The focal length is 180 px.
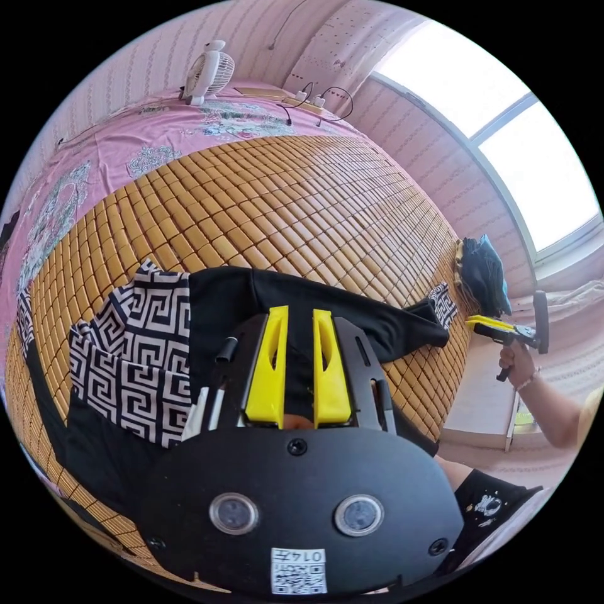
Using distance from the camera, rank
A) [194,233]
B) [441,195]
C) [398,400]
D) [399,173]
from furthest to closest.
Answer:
1. [441,195]
2. [399,173]
3. [398,400]
4. [194,233]

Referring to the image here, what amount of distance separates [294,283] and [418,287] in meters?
0.333

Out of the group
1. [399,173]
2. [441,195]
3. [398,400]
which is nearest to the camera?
[398,400]

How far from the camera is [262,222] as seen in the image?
0.927 feet

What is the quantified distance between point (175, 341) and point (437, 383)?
1.761ft

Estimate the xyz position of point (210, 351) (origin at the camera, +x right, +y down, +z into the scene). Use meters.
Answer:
(-0.117, 0.053, 0.201)

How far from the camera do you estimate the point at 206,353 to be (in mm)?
199

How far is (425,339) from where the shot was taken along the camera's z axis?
32.4cm

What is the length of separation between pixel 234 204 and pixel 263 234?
8.6 centimetres

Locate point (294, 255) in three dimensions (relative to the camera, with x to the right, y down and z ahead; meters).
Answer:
(-0.015, -0.089, 0.287)

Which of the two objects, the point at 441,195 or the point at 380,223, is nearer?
the point at 380,223

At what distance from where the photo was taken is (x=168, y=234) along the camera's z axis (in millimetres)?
217

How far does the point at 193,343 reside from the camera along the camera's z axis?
19.5 cm

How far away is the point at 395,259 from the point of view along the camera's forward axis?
38.8cm

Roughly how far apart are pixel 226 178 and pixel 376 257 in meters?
0.359

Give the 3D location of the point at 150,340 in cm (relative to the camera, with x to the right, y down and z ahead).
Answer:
(-19.0, 4.0, 16.9)

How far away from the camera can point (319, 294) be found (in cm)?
27.1

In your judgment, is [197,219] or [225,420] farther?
[197,219]

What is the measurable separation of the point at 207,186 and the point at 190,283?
213mm

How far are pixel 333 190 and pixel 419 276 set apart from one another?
1.030 feet

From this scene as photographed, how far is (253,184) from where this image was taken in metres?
0.299

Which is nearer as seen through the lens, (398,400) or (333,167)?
(398,400)

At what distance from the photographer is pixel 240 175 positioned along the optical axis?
29.5 cm
